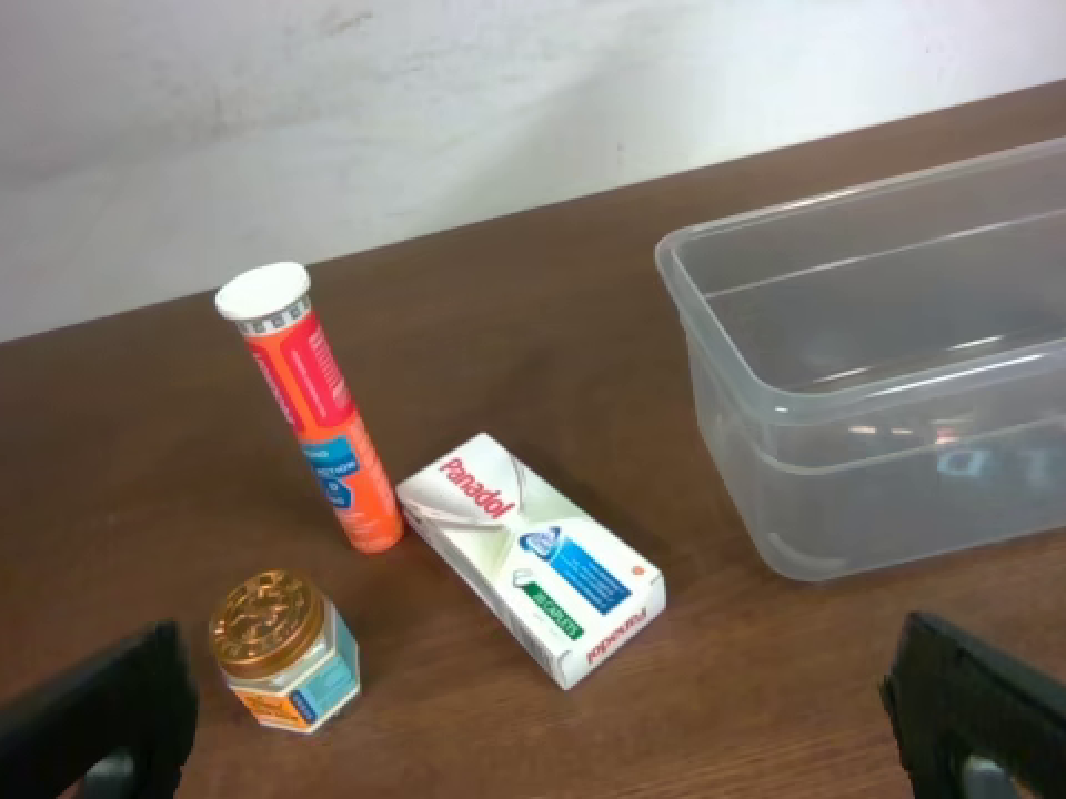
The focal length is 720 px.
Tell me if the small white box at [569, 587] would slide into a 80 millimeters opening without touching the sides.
Yes.
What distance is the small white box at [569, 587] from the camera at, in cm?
Roughly 26.7 centimeters.
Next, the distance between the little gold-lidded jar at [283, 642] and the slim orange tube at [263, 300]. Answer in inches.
Roughly 4.7 inches.
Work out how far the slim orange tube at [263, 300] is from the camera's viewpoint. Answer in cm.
Roughly 25.5 centimeters.
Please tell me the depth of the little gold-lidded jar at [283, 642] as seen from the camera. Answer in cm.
Roughly 24.3 centimeters.
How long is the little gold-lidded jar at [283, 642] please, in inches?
Roughly 2.3 inches.
